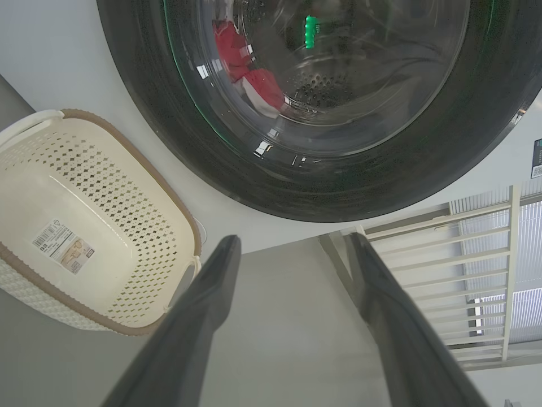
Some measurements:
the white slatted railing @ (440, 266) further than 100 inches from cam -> no
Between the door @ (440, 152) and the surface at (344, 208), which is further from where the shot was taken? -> surface at (344, 208)
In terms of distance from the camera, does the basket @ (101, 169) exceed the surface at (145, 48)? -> yes
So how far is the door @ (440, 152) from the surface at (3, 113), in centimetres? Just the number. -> 62.7
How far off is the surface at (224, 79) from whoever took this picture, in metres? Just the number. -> 0.378
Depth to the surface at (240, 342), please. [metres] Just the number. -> 0.768
